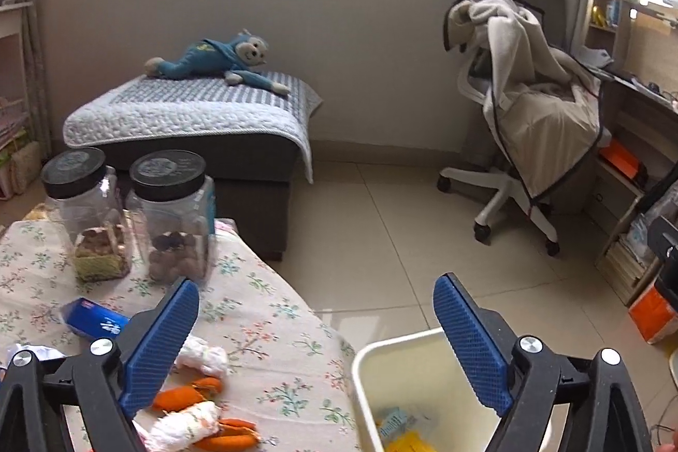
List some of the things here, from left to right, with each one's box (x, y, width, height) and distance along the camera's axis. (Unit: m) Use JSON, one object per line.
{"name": "clear jar with black lid", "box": [41, 148, 91, 134], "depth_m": 0.296}
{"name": "blue box", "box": [61, 298, 67, 43], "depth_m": 0.259}
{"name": "bed", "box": [63, 72, 258, 188], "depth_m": 0.604}
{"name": "clear jar with black lid", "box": [126, 150, 89, 134], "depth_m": 0.325}
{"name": "blue plush monkey", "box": [145, 30, 145, 65], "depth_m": 0.844}

